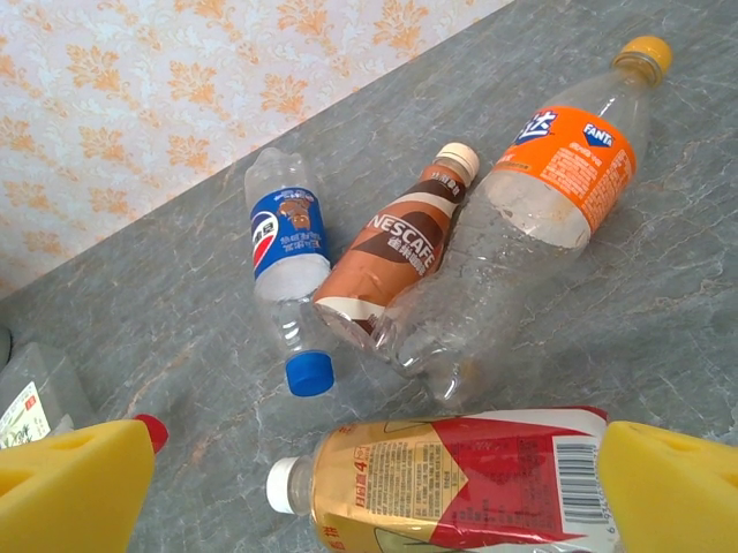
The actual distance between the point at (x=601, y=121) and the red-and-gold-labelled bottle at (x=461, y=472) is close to 0.19 m.
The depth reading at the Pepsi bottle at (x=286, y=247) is 0.34 m.
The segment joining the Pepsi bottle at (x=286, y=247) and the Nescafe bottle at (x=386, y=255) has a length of 0.09 m.
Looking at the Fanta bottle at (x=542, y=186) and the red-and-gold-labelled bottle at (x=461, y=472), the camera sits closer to the red-and-gold-labelled bottle.
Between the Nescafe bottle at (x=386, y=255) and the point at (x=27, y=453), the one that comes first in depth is the point at (x=27, y=453).
